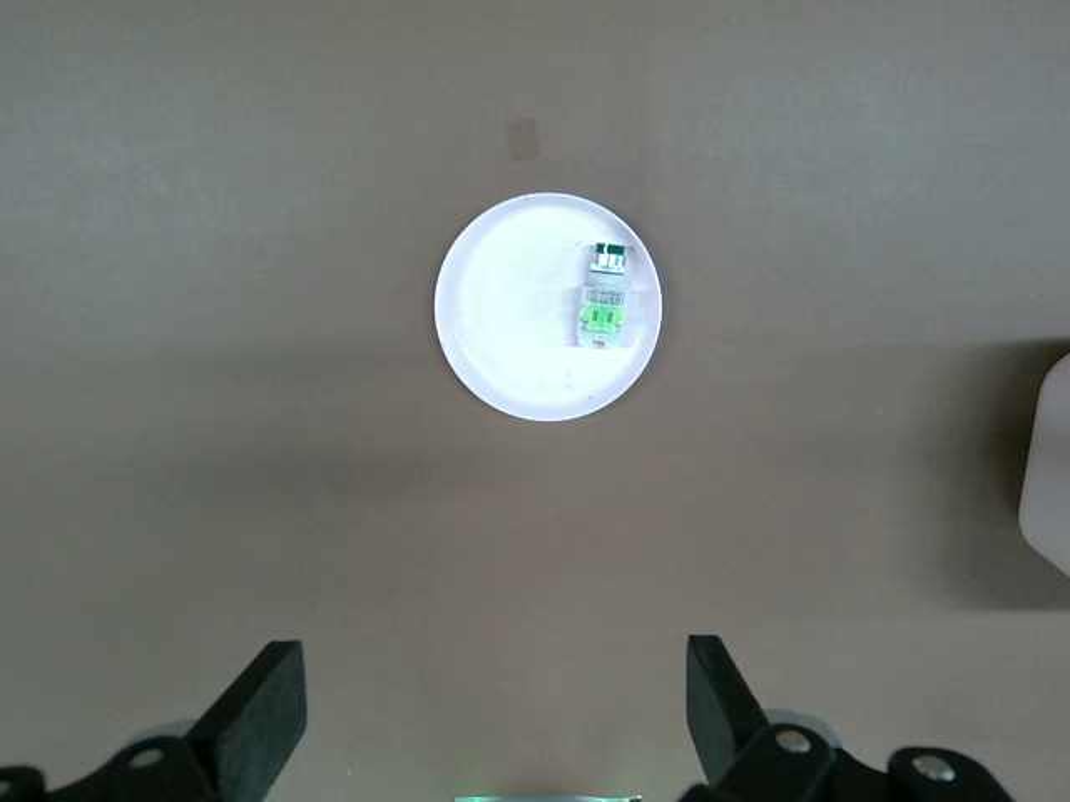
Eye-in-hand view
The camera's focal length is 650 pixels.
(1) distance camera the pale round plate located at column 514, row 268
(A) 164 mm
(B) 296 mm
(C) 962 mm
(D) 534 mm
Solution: D
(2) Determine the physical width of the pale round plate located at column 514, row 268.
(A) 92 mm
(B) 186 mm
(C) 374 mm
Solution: B
